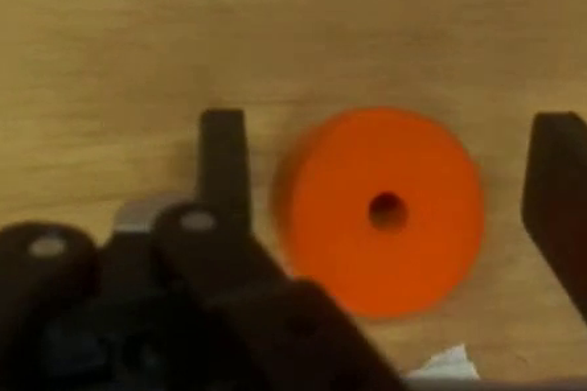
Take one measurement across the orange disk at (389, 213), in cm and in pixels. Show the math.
True size ≈ 3.8 cm
Endpoints: (293, 146), (470, 271)
Size in the image = √((470 − 293)² + (271 − 146)²) = 217 px
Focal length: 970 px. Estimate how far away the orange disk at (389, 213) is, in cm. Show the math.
Distance = focal length × true size / size in the image = 970 × 3.8 / 217 = 17.0 cm
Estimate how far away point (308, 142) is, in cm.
17.1
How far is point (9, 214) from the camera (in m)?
0.169
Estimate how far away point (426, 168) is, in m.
0.170
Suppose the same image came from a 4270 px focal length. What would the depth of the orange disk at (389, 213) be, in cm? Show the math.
Distance = focal length × true size / size in the image = 4270 × 3.8 / 217 = 74.8 cm
